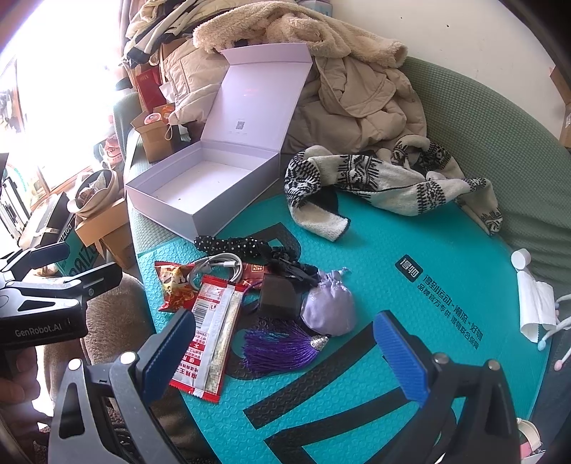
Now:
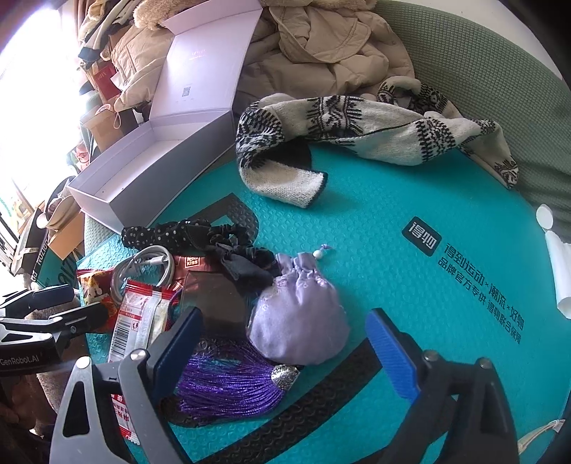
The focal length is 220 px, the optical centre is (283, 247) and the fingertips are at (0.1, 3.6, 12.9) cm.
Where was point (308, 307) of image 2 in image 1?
[337, 300]
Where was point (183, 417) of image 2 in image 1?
[243, 372]
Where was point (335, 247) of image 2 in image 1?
[351, 270]
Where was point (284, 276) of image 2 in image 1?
[324, 282]
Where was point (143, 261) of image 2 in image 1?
[216, 263]
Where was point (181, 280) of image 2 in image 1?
[249, 279]
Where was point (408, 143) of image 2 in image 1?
[409, 200]
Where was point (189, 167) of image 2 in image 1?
[247, 196]
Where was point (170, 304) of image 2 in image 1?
[243, 295]
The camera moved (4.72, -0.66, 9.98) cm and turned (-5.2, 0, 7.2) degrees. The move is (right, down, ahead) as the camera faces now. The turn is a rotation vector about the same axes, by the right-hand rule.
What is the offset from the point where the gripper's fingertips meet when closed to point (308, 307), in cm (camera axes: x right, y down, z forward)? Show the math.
Match in image 1: (337, 300)
Lens distortion: too large to triangulate
Estimated depth ≈ 12.4 cm
Right of the camera = (x - centre x) * depth / focal length = (308 - 283) * 12.4 / 220 = 1.4 cm
Down from the camera = (y - centre y) * depth / focal length = (307 - 247) * 12.4 / 220 = 3.4 cm
From the fingertips = (right, down, depth) - fingertips = (1.4, 3.4, 12.4) - (0.1, 3.6, 12.9) = (1.3, -0.2, -0.5) cm
Between the fingers? yes
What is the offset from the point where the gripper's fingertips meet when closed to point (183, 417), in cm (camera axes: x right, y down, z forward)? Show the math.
Match in image 1: (243, 372)
Lens distortion: too large to triangulate
Estimated depth ≈ 11.1 cm
Right of the camera ≈ -7.3 cm
Down from the camera ≈ 12.3 cm
From the fingertips = (right, down, depth) - fingertips = (-7.3, 12.3, 11.1) - (0.1, 3.6, 12.9) = (-7.4, 8.7, -1.8) cm
Between the fingers? no
